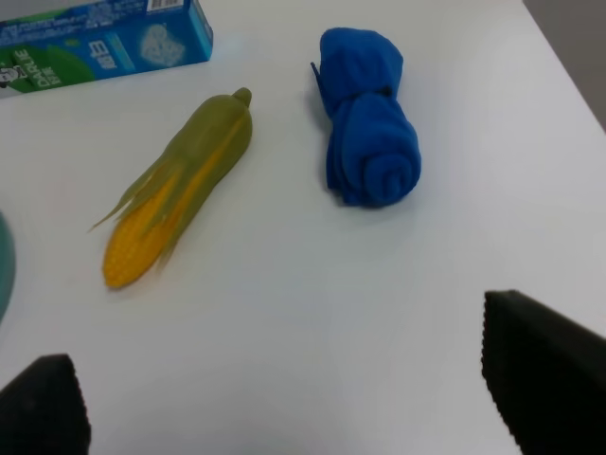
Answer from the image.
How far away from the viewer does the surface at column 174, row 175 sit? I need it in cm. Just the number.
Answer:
40.8
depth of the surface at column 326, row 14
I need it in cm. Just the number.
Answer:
57.0
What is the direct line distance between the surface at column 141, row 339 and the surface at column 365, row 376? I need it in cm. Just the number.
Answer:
15.0
